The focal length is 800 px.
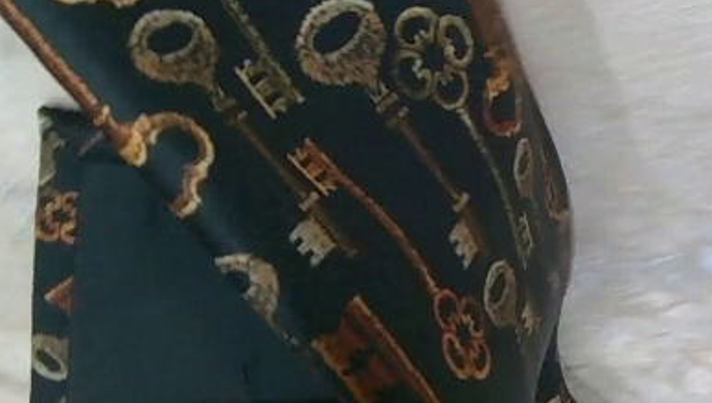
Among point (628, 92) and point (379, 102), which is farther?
point (628, 92)

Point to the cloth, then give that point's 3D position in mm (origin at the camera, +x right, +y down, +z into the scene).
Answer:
[273,87], at (-9, -13, 94)

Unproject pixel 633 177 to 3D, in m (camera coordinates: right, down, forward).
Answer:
(0.050, -0.004, 0.138)

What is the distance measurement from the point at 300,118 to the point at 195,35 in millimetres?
14

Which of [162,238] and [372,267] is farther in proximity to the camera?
[162,238]

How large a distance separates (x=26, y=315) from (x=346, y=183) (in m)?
0.11

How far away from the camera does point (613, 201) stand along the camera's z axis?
141 mm

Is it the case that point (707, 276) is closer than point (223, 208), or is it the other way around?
point (223, 208)

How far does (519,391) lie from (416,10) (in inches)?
2.06

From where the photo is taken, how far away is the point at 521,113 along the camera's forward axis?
0.397ft

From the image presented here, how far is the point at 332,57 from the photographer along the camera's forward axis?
0.10 metres

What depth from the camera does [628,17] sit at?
121 millimetres

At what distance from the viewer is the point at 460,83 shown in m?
0.11

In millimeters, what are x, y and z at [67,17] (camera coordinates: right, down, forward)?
(-29, -19, 89)

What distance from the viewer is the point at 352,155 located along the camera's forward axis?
0.10m

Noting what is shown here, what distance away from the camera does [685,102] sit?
5.03 inches

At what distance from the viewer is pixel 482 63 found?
0.374ft

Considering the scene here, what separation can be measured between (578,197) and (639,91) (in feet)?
0.08
